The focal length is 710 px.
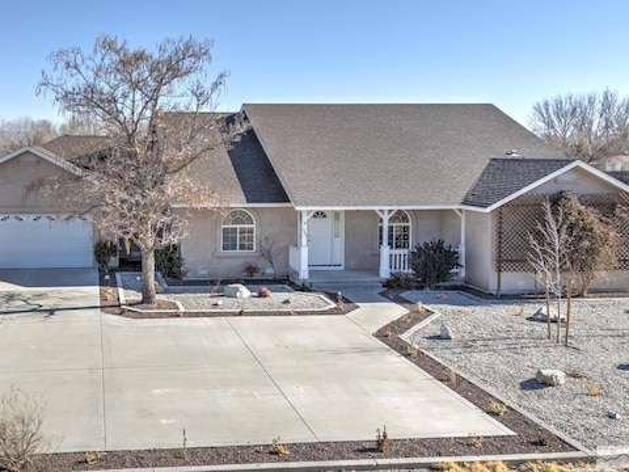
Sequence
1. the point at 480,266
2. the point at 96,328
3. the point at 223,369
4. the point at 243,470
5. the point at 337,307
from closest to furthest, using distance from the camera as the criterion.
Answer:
the point at 243,470 < the point at 223,369 < the point at 96,328 < the point at 337,307 < the point at 480,266

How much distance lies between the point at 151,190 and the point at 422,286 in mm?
8372

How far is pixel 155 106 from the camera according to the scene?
646 inches

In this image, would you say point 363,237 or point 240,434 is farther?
point 363,237

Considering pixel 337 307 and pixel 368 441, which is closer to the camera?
pixel 368 441

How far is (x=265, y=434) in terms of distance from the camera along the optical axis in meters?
8.84

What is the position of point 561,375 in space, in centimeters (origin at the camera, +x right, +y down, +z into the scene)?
(388, 220, 1144)

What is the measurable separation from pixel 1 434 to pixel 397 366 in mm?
6756

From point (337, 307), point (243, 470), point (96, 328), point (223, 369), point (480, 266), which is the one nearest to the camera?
point (243, 470)

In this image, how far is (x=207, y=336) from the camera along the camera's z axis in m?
14.1

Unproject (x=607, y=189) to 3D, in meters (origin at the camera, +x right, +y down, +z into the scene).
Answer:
(8.17, -1.30, 20.41)

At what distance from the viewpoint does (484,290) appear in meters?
20.4

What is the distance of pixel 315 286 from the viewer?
2021 centimetres

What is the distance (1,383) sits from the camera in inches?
416

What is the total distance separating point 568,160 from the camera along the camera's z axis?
2092 cm

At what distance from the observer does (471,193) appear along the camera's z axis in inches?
851

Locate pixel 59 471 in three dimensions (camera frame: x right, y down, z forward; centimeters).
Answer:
(-275, 254, 753)

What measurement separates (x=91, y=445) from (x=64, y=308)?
8.88 meters

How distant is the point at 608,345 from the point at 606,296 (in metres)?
6.23

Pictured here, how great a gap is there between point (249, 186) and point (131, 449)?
14.4 meters

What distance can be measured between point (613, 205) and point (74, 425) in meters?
16.4

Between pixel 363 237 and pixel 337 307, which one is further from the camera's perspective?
pixel 363 237

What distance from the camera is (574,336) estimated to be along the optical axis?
1490 centimetres
